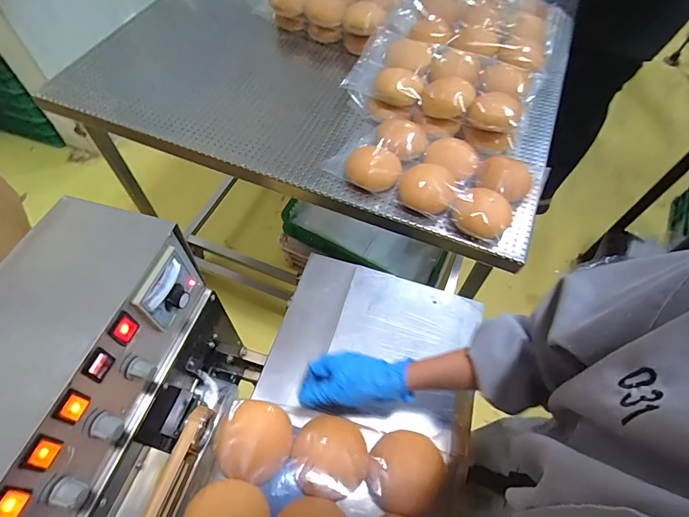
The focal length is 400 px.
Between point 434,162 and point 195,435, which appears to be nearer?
point 195,435

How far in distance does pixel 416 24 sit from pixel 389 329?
2.253ft

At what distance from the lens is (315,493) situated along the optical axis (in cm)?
50.2

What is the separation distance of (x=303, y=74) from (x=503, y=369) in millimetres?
942

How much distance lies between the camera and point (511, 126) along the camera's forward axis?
2.409 feet

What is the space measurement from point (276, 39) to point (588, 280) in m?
0.967

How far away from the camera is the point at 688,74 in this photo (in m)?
2.099

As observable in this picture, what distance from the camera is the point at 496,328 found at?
17.66 inches

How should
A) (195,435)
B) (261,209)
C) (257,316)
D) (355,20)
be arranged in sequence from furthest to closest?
1. (261,209)
2. (257,316)
3. (355,20)
4. (195,435)

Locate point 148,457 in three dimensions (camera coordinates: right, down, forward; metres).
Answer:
(-0.226, 0.229, 0.460)

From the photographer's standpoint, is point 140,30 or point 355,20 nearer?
point 355,20

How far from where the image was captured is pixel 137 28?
1.087 m

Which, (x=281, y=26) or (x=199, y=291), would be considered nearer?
(x=199, y=291)

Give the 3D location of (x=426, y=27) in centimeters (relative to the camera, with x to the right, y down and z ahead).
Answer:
(17.9, -50.7, 87.3)

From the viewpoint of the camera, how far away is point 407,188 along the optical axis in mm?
702

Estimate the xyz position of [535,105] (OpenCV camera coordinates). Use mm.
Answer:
(392, -315, 819)

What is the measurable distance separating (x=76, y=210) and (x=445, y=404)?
0.530 m

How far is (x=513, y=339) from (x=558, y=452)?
189 millimetres

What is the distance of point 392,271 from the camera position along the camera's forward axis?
59.13 inches

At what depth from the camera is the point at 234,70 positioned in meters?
1.149

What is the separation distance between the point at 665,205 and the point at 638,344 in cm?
200.2

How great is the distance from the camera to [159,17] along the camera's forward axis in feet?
3.500

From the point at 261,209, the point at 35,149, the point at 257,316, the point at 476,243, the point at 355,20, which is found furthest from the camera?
the point at 35,149
